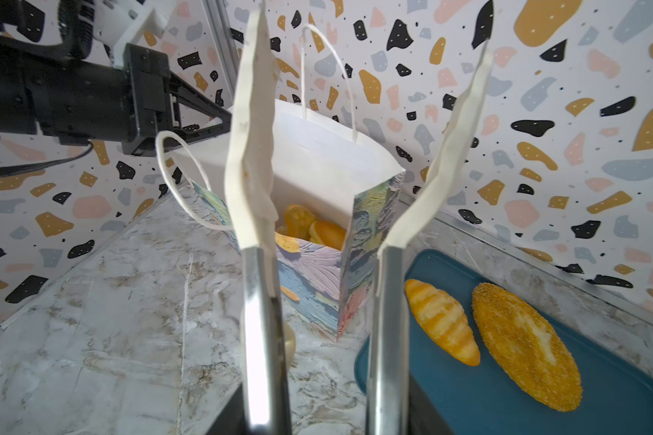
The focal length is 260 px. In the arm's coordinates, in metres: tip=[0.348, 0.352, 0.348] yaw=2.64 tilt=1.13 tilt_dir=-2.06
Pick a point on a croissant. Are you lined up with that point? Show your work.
Croissant: at (441, 320)
Going straight down, the gripper lands at: (332, 421)
Offset right in the picture ≈ 0.162 m
Offset up in the picture ≈ 0.110 m
Picture right, in the arm's axes = (cos(yaw), sin(yaw)) = (cos(2.64), sin(2.64)) = (-0.877, 0.481)
Picture up, in the arm's axes = (-sin(yaw), cos(yaw)) = (-0.481, -0.877)
Move = offset right × picture right + offset up × picture up = 0.162 × (-0.877, 0.481) + 0.110 × (-0.481, -0.877) = (-0.195, -0.019) m
Target = tip + move = (0.348, 0.352) + (-0.195, -0.019) = (0.153, 0.333) m
Distance to move = √((-0.195)² + (-0.019)²) = 0.196 m
Lined up (within 0.02 m)? 0.196 ≥ 0.02, so no
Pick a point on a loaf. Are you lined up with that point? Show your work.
Loaf: at (527, 345)
Going straight down, the gripper lands at: (332, 421)
Offset right in the picture ≈ 0.262 m
Offset up in the picture ≈ 0.071 m
Picture right, in the arm's axes = (cos(yaw), sin(yaw)) = (cos(2.64), sin(2.64)) = (-0.877, 0.481)
Picture up, in the arm's axes = (-sin(yaw), cos(yaw)) = (-0.481, -0.877)
Move = offset right × picture right + offset up × picture up = 0.262 × (-0.877, 0.481) + 0.071 × (-0.481, -0.877) = (-0.264, 0.064) m
Target = tip + move = (0.348, 0.352) + (-0.264, 0.064) = (0.084, 0.416) m
Distance to move = √((-0.264)² + 0.064²) = 0.272 m
Lined up (within 0.02 m)? 0.272 ≥ 0.02, so no
